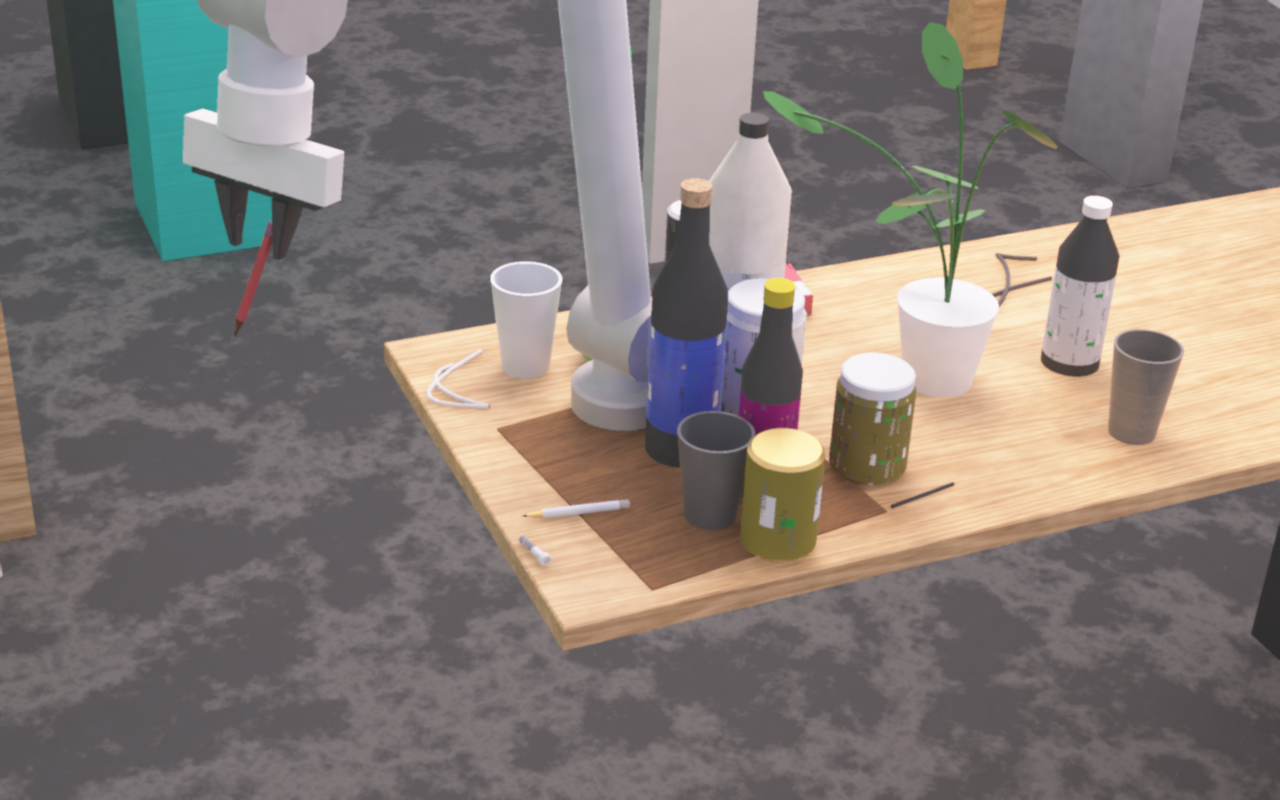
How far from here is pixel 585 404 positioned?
6.715ft

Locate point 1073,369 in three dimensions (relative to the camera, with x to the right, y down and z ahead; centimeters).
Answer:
(48.7, -3.4, 218.5)

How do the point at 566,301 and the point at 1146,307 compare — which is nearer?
the point at 1146,307

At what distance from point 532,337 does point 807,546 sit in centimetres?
42.5

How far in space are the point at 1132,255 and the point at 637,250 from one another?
79.8 cm

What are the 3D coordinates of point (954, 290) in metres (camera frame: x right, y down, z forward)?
(0.347, -0.121, 2.145)

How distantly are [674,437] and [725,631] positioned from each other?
3.849ft

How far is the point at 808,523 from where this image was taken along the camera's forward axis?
1846 millimetres

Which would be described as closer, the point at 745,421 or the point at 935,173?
the point at 745,421

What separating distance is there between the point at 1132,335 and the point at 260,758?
4.686ft

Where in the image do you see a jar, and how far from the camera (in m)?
(872,418), 1.935 m

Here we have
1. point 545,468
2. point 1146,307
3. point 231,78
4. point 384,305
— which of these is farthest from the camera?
point 384,305

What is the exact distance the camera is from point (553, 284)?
2.130 metres

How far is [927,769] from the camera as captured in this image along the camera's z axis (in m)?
2.842

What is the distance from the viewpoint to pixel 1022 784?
9.261ft

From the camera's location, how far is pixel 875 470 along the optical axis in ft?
6.454

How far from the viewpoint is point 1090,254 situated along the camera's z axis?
211.6cm

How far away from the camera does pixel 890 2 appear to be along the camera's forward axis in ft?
18.411
